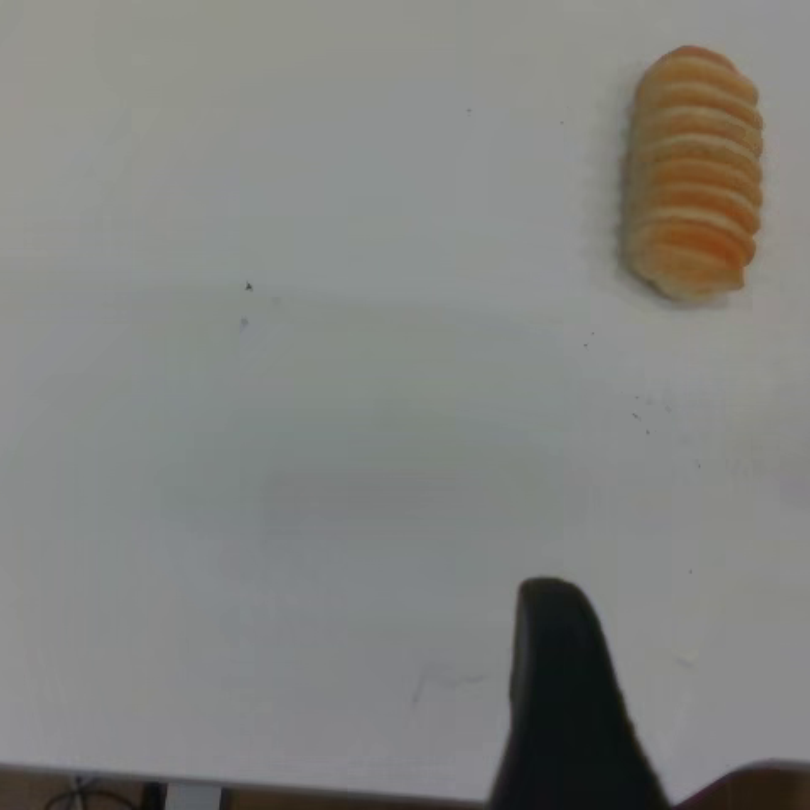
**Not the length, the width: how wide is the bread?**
6.2 cm.

